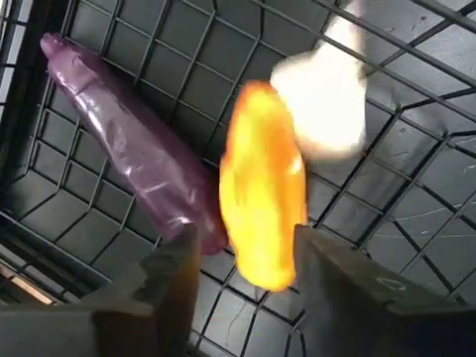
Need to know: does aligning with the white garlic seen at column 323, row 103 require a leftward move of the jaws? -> no
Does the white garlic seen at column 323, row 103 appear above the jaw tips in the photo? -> Yes.
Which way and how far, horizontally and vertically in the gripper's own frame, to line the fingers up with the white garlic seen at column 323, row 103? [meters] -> It's 0.035 m right and 0.040 m up.
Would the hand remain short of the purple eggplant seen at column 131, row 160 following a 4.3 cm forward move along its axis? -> yes
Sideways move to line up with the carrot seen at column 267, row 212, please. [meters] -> Looks like 0.013 m right.
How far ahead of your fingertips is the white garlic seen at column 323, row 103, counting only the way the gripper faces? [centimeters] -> Approx. 4.4 cm.
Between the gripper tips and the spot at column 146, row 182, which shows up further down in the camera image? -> In the camera image, the gripper tips appear further down.
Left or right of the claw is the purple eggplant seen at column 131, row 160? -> I'm going with left.
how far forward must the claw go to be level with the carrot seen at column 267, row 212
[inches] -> About 1.5 in, forward only.
